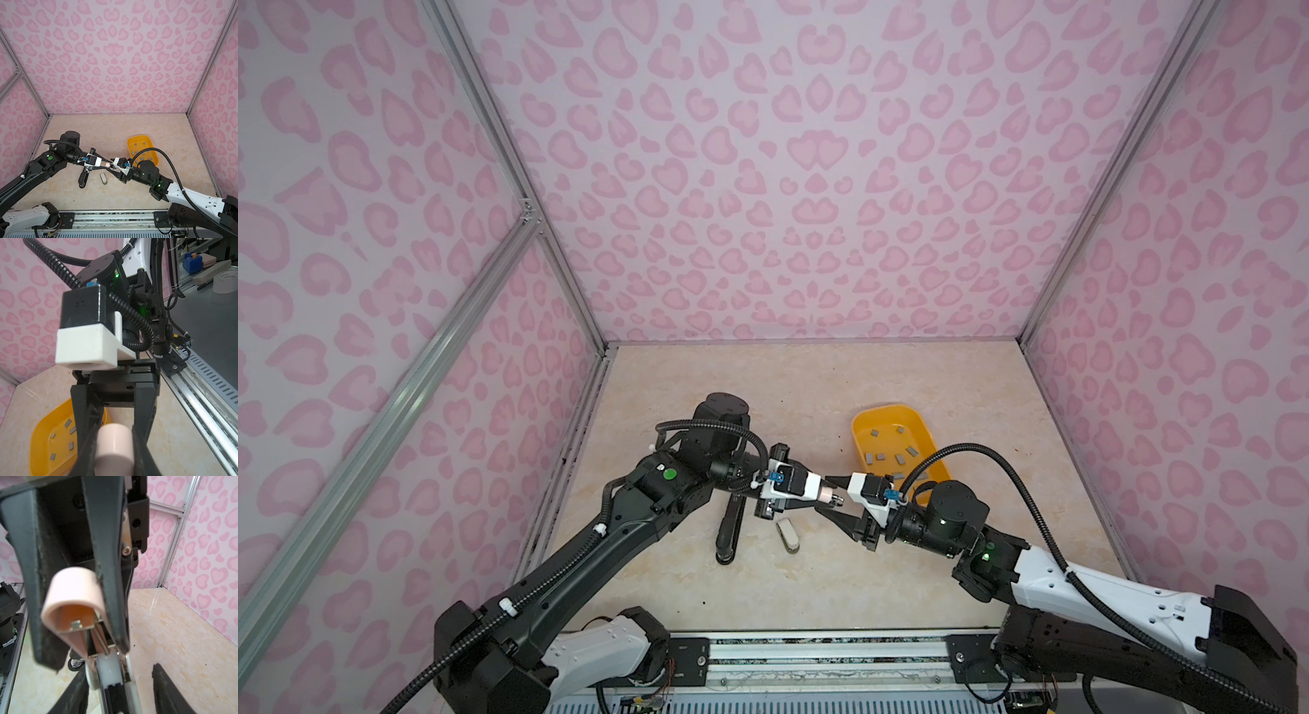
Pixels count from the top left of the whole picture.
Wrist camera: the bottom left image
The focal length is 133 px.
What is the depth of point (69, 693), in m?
0.067
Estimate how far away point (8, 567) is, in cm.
55.7
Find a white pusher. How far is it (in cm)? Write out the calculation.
Pixel: (110, 672)
Edge pixels: (97, 670), (120, 665)
Size in the image = √((120 - 97)² + (670 - 665)²) = 24 px
Actual size ≈ 1.4 cm
Depth = focal length × actual size / size in the image = 133 × 1.4 / 24 = 7.8 cm
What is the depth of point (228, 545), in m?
0.555
